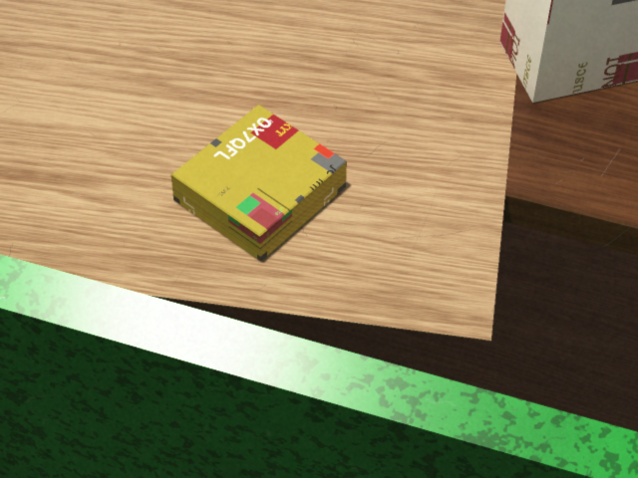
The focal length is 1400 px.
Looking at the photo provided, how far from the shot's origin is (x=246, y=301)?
83.8cm

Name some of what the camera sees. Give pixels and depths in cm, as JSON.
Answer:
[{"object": "box", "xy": [259, 181], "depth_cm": 86.3}]

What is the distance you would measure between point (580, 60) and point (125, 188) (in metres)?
0.309

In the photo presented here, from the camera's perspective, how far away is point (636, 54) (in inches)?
36.81

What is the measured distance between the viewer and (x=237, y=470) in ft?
1.606

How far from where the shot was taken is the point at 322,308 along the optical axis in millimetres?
835

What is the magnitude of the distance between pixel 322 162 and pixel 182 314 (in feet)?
1.397

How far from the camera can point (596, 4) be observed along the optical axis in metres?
0.887

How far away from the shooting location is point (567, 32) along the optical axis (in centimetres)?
89.9

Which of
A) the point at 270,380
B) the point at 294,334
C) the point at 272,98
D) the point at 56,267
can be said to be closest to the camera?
the point at 270,380

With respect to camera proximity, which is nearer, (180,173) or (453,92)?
(180,173)

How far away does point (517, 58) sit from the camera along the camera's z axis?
37.46 inches

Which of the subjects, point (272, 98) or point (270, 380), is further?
point (272, 98)

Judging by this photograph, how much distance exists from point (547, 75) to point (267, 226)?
22.4 cm

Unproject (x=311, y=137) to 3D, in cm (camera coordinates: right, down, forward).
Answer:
(-0.5, -6.6, 92.2)

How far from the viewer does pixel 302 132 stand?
88.9 cm

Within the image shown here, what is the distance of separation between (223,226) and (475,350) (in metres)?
0.801

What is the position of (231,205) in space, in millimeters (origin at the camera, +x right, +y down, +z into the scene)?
(-53, -20, 851)
